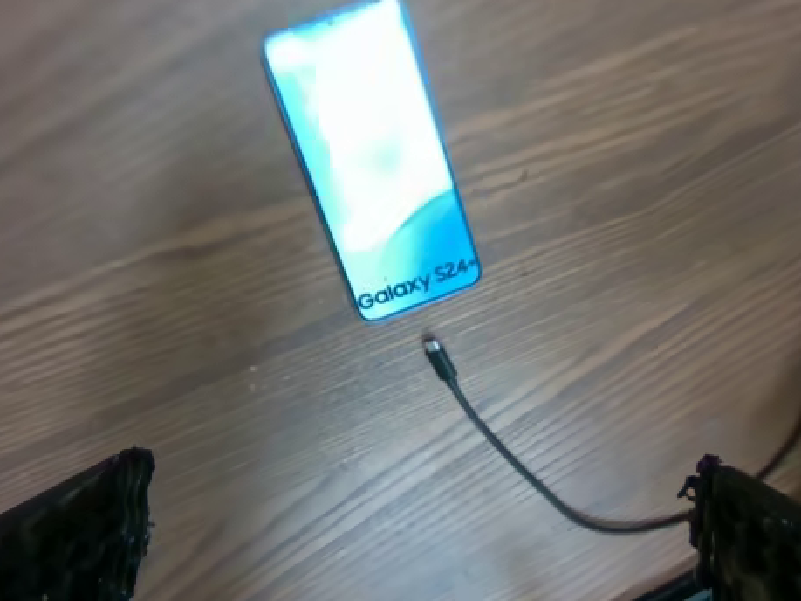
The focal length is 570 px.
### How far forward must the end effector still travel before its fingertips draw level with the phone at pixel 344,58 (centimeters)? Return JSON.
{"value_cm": 23.3}

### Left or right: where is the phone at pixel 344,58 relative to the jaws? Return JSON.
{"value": "left"}

